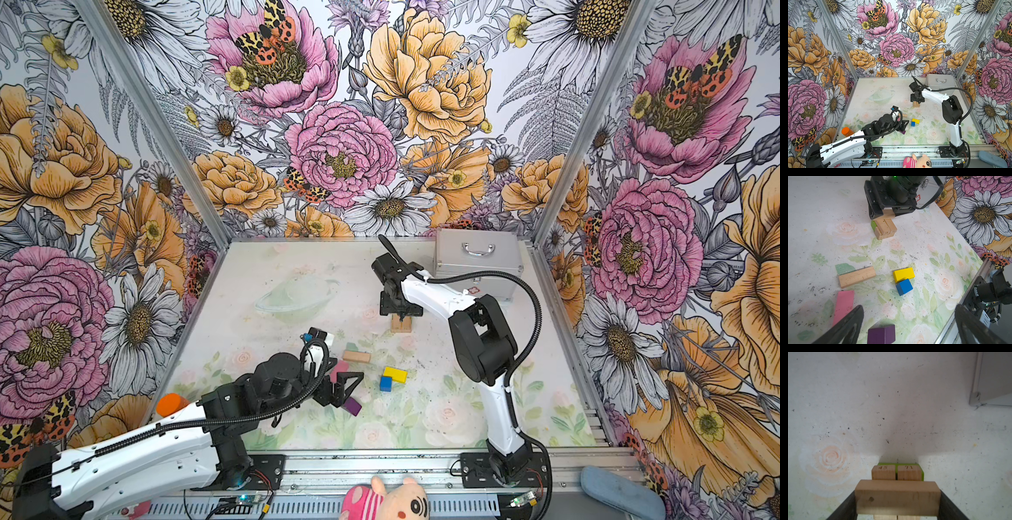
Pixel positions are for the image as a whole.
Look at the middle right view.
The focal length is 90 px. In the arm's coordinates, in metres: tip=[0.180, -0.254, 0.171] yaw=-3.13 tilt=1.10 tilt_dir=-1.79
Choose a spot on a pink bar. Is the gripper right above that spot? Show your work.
Pink bar: at (844, 303)
Going straight down, the gripper lands at: (879, 319)
Gap right in the picture ≈ -0.075 m
Gap up in the picture ≈ 0.024 m
Picture right, in the arm's axes = (cos(yaw), sin(yaw)) = (cos(-3.13), sin(-3.13)) = (-1.000, -0.012)
Picture up, in the arm's axes = (-sin(yaw), cos(yaw)) = (0.012, -1.000)
Move = gap right · picture right + gap up · picture up = -0.075 · (-1.000, -0.012) + 0.024 · (0.012, -1.000) = (0.075, -0.023) m
Goal = tip + move = (0.180, -0.254) + (0.075, -0.023) = (0.255, -0.277) m
Distance to move = √(0.075² + (-0.023)²) = 0.078 m
Lined up (within 0.02 m)? 0.078 ≥ 0.02, so no
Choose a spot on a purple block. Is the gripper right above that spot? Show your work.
Purple block: at (881, 334)
Going straight down, the gripper lands at: (879, 319)
Gap right in the picture ≈ 0.003 m
Gap up in the picture ≈ -0.025 m
Picture right, in the arm's axes = (cos(yaw), sin(yaw)) = (cos(-3.13), sin(-3.13)) = (-1.000, -0.012)
Picture up, in the arm's axes = (-sin(yaw), cos(yaw)) = (0.012, -1.000)
Move = gap right · picture right + gap up · picture up = 0.003 · (-1.000, -0.012) + (-0.025) · (0.012, -1.000) = (-0.003, 0.025) m
Goal = tip + move = (0.180, -0.254) + (-0.003, 0.025) = (0.177, -0.229) m
Distance to move = √((-0.003)² + 0.025²) = 0.025 m
Lined up (within 0.02 m)? 0.025 ≥ 0.02, so no
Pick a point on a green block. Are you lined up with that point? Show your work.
Green block: at (873, 225)
Going straight down, the gripper lands at: (879, 319)
Gap right in the picture ≈ -0.063 m
Gap up in the picture ≈ 0.241 m
Picture right, in the arm's axes = (cos(yaw), sin(yaw)) = (cos(-3.13), sin(-3.13)) = (-1.000, -0.012)
Picture up, in the arm's axes = (-sin(yaw), cos(yaw)) = (0.012, -1.000)
Move = gap right · picture right + gap up · picture up = -0.063 · (-1.000, -0.012) + 0.241 · (0.012, -1.000) = (0.066, -0.240) m
Goal = tip + move = (0.180, -0.254) + (0.066, -0.240) = (0.246, -0.494) m
Distance to move = √(0.066² + (-0.240)²) = 0.249 m
Lined up (within 0.02 m)? 0.249 ≥ 0.02, so no
